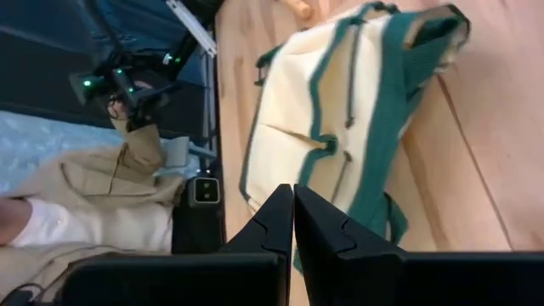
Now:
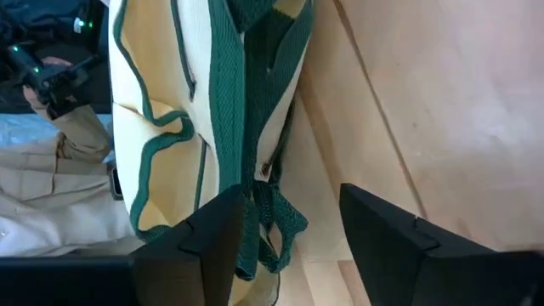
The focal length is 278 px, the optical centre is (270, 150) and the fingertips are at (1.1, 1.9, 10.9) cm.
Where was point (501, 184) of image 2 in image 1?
out of view
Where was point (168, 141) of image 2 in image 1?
[323, 153]
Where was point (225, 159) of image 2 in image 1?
[368, 167]
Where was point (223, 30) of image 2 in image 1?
[389, 90]
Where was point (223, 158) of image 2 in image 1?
[367, 166]
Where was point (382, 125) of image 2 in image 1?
[471, 163]
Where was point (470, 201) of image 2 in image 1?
out of view
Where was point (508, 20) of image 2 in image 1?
out of view
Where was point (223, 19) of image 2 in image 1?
[393, 83]
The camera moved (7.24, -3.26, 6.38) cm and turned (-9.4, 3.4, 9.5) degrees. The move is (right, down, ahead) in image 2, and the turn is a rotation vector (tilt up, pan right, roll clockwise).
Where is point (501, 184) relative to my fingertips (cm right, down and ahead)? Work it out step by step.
Same point in image 1: out of view, so can't triangulate
Estimated depth ≈ 9.9 cm
Right of the camera = (x - centre x) × depth / focal length = (501 - 270) × 9.9 / 278 = 8.2 cm
Down from the camera = (y - centre y) × depth / focal length = (184 - 150) × 9.9 / 278 = 1.2 cm
From the fingertips = (right, down, depth) - fingertips = (8.2, 1.2, 9.9) - (1.1, 1.9, 10.9) = (7.1, -0.7, -1.0) cm
Between the fingers? no
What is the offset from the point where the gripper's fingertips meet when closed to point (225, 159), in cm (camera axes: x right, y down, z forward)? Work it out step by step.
Same point in image 1: (368, 167)
Lens distortion: small
With the camera's turn undone = (368, 167) rotated by (9.4, -3.4, -9.5) degrees = (348, 107)
Parallax in x = 348 - 225 = 123 px
Pixels from centre = 348 - 270 = 78 px
Depth = (focal length × move right - pixels from centre × move ahead) / parallax = (278 × 7.24 - 78 × 6.38) / 123 = (2012.72 - 497.64) / 123 = 1515.08 / 123 = 12.3 cm
Right of the camera = (x - centre x) × depth / focal length = (225 - 270) × 12.3 / 278 = -2.0 cm
Down from the camera = (y - centre y) × depth / focal length = (159 - 150) × 12.3 / 278 = 0.4 cm
From the fingertips = (right, down, depth) - fingertips = (-2.0, 0.4, 12.3) - (1.1, 1.9, 10.9) = (-3.1, -1.5, 1.4) cm
Between the fingers? no
